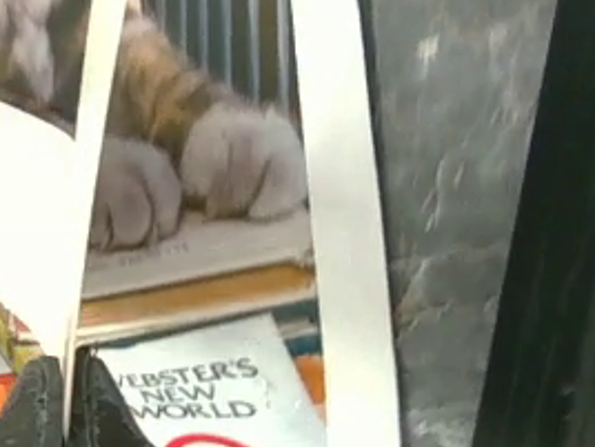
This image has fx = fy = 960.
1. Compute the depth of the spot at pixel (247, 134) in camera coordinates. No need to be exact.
0.21m.
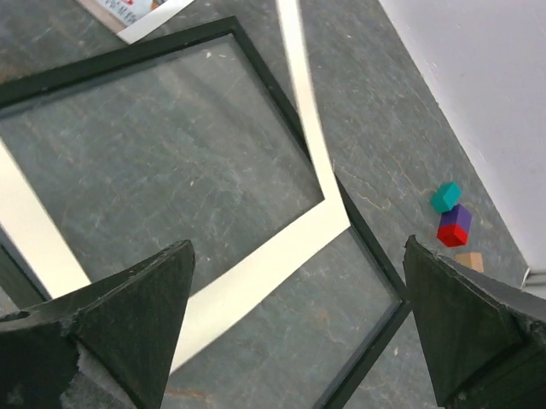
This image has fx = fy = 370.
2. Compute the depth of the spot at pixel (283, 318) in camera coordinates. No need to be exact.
0.40m.
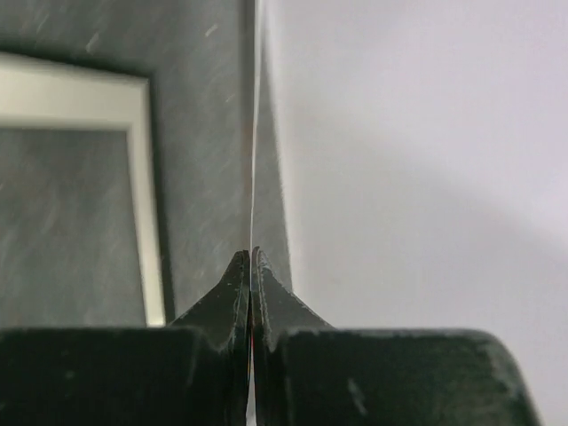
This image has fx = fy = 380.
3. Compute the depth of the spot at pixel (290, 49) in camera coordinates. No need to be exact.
0.69m.
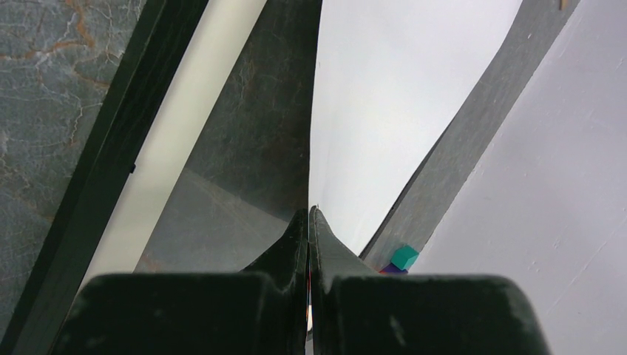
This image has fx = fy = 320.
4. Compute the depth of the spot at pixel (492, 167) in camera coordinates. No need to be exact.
0.63m.
